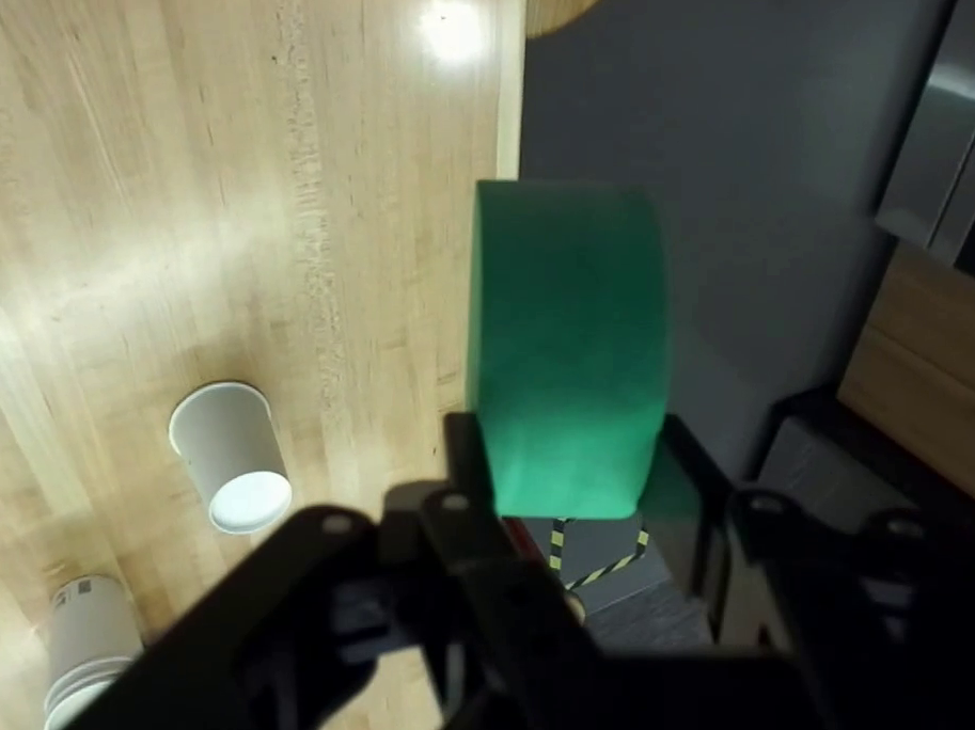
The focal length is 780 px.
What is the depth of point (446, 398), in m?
0.731
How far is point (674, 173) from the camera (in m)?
2.146
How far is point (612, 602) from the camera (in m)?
3.343
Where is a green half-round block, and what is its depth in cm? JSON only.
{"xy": [569, 317], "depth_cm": 15.3}
